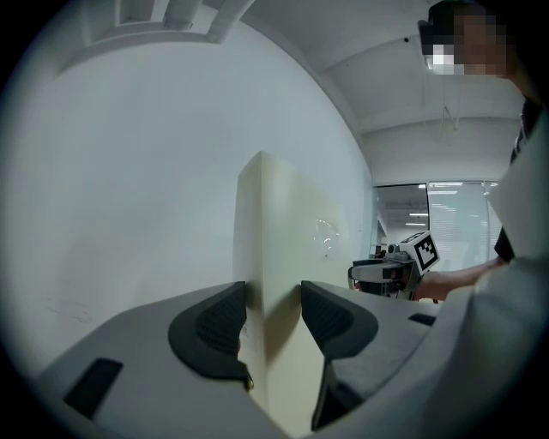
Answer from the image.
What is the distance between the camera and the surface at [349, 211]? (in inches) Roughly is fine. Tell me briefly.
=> The range from the camera to the surface at [349, 211] is 43 in.
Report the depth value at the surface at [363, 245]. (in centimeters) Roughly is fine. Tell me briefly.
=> The estimated depth of the surface at [363, 245] from the camera is 154 cm.
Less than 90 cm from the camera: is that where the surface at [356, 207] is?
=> No.
